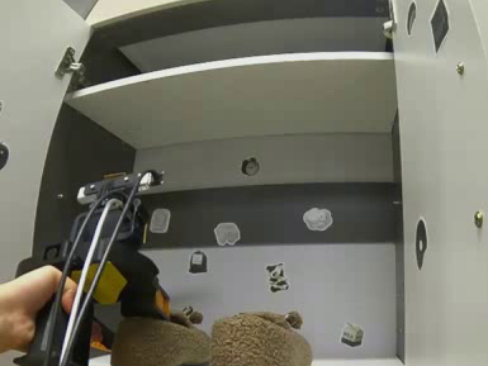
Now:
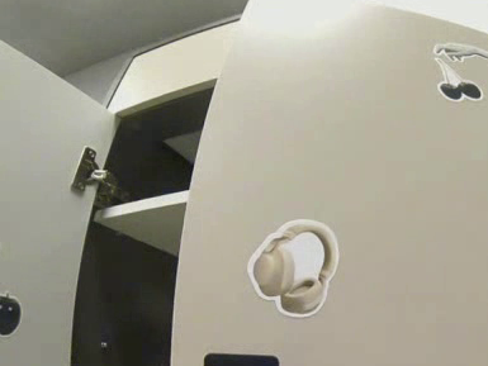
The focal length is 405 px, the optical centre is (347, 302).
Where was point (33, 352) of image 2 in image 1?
[13, 188]
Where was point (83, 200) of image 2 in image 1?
[61, 83]
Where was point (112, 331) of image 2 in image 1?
[68, 188]
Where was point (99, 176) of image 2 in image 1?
[75, 67]
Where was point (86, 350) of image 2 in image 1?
[49, 199]
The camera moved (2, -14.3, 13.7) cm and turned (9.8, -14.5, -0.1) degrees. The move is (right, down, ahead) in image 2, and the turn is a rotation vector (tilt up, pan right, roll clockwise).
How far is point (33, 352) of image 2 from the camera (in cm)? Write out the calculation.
Same point in image 1: (13, 188)
Lens distortion: too large to triangulate
Depth by eye ≈ 32.4 cm
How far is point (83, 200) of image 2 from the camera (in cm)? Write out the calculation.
Same point in image 1: (61, 83)
Lens distortion: too large to triangulate
Depth by eye ≈ 38.7 cm
